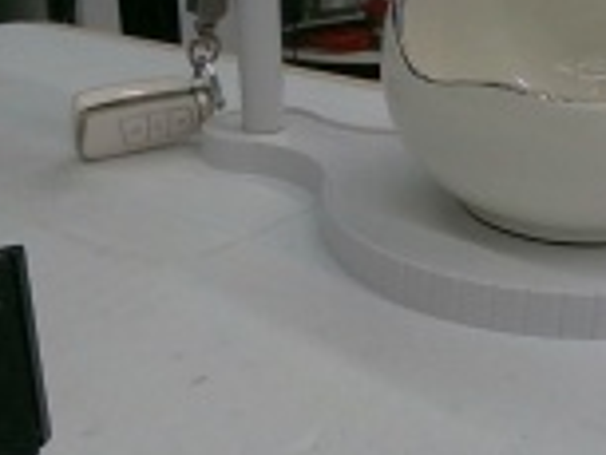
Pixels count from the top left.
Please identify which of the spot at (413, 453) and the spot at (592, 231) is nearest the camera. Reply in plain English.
the spot at (413, 453)
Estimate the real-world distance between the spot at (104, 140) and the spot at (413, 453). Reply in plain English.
About 25.3 cm.
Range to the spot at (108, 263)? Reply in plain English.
Roughly 30.5 cm.
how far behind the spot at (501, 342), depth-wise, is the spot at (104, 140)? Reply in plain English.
About 15.7 cm.
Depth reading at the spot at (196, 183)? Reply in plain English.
Its depth is about 37.8 cm.
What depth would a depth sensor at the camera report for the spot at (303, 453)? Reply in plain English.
Looks like 20.5 cm.
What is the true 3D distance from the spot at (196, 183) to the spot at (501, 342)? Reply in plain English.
I get 17.4 cm.
